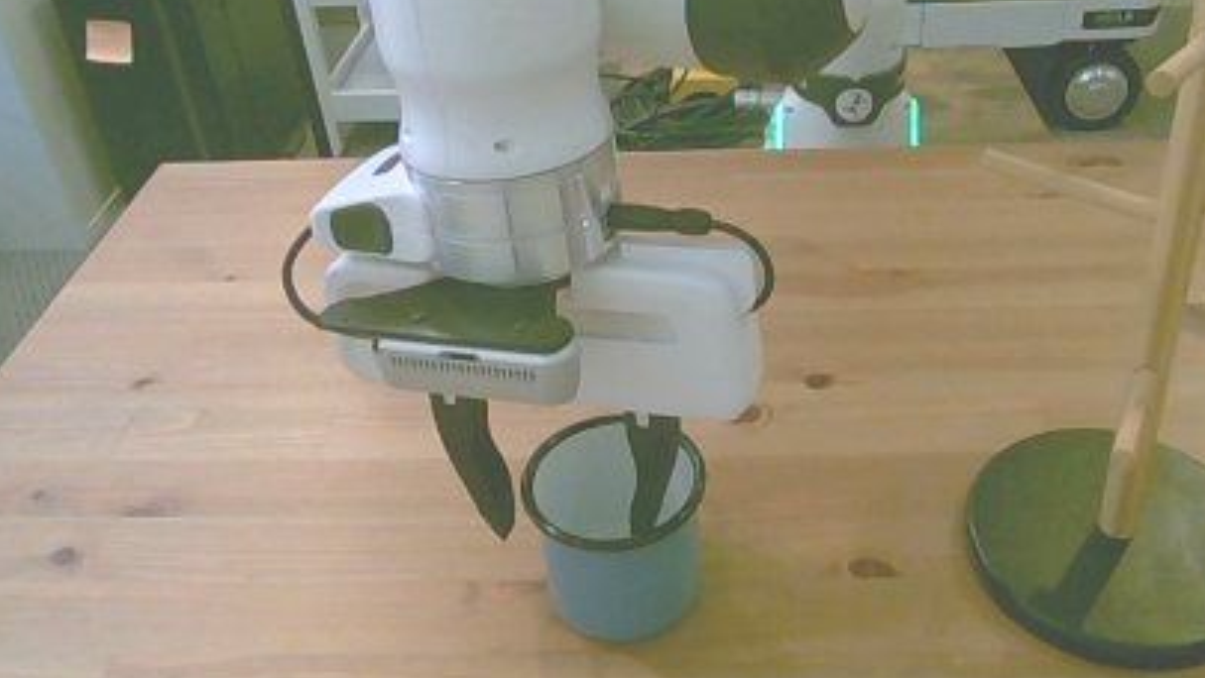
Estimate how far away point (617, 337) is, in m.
0.492
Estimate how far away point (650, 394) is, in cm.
50.1
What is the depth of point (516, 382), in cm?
52.2
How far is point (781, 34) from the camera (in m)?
0.452
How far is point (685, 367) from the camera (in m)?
0.488
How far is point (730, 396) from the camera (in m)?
0.489
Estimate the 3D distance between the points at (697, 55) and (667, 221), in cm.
7.1
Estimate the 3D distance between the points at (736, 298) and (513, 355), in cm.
10.7
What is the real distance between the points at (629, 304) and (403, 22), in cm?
14.7
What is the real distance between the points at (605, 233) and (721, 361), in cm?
7.2
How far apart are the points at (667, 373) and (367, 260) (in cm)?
13.9
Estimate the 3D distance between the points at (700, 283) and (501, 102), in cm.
10.8
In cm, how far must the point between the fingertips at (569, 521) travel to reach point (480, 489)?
4.8
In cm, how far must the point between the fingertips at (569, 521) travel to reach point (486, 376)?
10.5
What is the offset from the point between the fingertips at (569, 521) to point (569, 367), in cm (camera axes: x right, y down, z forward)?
0.7, -8.7, -7.7
